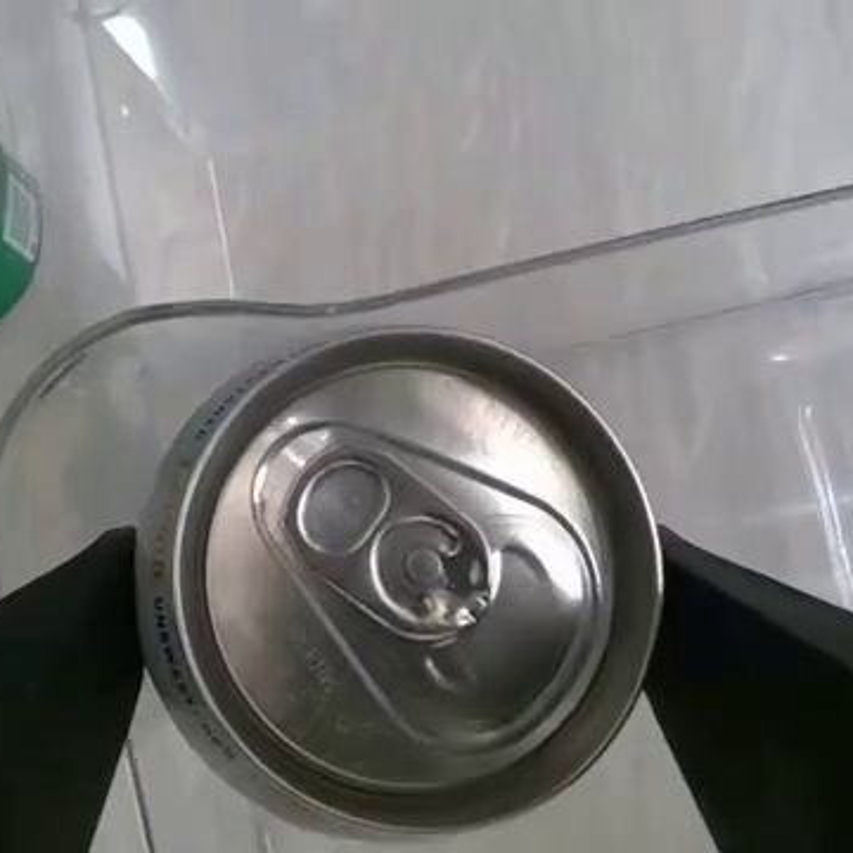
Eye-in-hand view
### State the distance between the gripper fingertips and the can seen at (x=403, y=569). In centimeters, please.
2.1 cm

